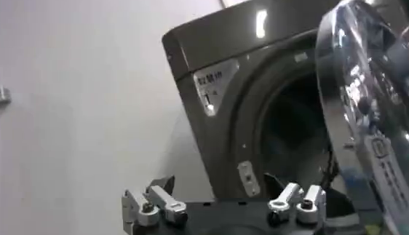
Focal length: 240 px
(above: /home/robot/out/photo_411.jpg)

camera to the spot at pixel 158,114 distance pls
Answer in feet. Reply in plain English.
The camera is 4.6 ft from the spot at pixel 158,114.
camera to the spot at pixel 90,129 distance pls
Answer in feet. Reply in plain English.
About 4.6 ft.
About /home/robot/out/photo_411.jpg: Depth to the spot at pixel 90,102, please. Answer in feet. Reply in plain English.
About 4.7 ft from the camera.
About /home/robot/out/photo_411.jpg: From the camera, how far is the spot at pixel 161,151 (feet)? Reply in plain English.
Looks like 4.5 ft.
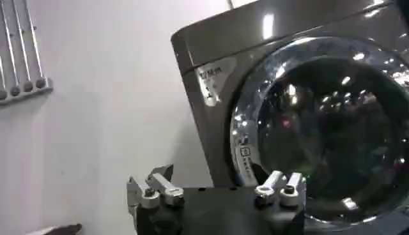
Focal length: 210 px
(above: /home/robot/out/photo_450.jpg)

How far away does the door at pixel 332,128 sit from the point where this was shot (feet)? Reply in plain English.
The depth is 1.9 ft.
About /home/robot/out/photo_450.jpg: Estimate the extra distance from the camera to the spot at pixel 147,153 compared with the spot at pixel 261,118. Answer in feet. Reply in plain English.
By about 2.7 ft.
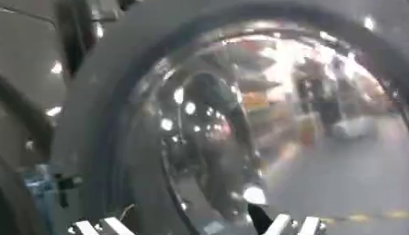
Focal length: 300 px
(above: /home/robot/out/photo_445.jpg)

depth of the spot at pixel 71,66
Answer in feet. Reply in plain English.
1.6 ft or so.
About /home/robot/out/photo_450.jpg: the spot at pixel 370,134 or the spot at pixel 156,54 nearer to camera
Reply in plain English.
The spot at pixel 370,134 is nearer.
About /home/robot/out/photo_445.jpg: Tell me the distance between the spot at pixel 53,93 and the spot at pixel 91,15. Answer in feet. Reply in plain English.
My estimate is 0.7 ft.
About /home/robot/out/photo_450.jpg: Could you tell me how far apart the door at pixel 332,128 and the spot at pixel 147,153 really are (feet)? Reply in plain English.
3.6 ft or so.
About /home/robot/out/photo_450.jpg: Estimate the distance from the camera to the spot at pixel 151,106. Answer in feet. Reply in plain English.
4.7 ft from the camera.
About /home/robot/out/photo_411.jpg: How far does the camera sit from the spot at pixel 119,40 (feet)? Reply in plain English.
Depth: 4.9 ft.
